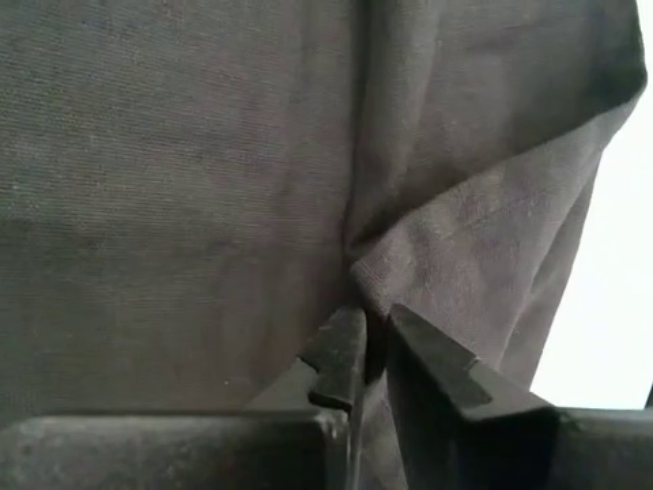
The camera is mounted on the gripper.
what depth is the spot at pixel 44,44 at
A) 2 centimetres
B) 14 centimetres
C) 8 centimetres
D) 4 centimetres
-> C)
Is the spot at pixel 236,346 more remote from the camera than the spot at pixel 15,221?
A) Yes
B) No
-> A)
In three-dimensional space, how far apart are the spot at pixel 250,162 and the spot at pixel 44,44?
A) 6 centimetres
B) 4 centimetres
C) 3 centimetres
-> B)
Find the depth of the spot at pixel 250,162.
A) 10 centimetres
B) 19 centimetres
-> A)
What's the depth of the spot at pixel 638,289 in this frame?
A) 15 centimetres
B) 51 centimetres
C) 23 centimetres
D) 34 centimetres
-> C)
Please tell me whether the spot at pixel 600,74 or the spot at pixel 150,121 is farther from the camera.
A) the spot at pixel 150,121
B) the spot at pixel 600,74
-> B)
